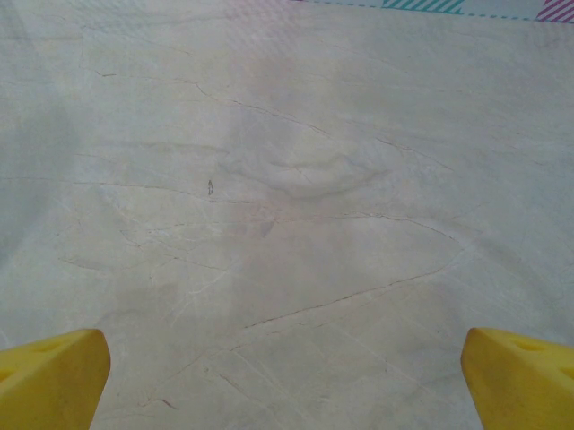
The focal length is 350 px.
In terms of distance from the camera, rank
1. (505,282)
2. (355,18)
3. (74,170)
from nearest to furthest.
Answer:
(505,282) → (74,170) → (355,18)

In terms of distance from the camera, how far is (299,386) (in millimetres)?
137

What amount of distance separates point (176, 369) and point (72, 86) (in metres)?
0.21

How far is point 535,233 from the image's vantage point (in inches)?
7.56

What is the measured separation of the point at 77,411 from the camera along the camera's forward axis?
81mm

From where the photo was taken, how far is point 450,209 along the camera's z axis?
19.9cm

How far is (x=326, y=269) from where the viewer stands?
6.68 inches

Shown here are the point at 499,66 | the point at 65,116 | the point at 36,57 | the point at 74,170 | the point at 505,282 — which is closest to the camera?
the point at 505,282

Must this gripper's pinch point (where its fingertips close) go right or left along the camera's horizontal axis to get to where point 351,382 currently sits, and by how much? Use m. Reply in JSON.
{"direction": "right", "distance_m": 0.027}

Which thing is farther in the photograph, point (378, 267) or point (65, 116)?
point (65, 116)

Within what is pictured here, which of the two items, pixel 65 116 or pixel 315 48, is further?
pixel 315 48

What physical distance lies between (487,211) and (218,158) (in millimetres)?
159

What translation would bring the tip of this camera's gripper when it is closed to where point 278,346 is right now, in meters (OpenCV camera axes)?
(-0.002, 0.019, 0.053)

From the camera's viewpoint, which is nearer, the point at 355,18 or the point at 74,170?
the point at 74,170

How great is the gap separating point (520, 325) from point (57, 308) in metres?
0.20

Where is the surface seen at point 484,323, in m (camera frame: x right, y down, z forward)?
(0.092, 0.049, 0.158)

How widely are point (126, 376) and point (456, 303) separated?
146mm

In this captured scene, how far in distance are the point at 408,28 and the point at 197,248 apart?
30.8cm

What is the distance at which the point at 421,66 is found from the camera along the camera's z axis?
296 millimetres

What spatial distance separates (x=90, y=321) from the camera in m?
0.15

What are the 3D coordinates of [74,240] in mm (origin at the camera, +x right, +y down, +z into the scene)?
(-101, 12, 170)

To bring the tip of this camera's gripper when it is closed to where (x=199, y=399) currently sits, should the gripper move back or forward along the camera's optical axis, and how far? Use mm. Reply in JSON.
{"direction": "forward", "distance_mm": 39}

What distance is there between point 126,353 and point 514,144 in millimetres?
264

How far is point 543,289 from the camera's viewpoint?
171 millimetres

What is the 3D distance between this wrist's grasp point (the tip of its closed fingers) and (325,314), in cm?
6.6

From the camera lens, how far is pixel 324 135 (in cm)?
23.1

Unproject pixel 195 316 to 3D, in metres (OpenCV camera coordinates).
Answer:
(-0.037, 0.043, 0.151)
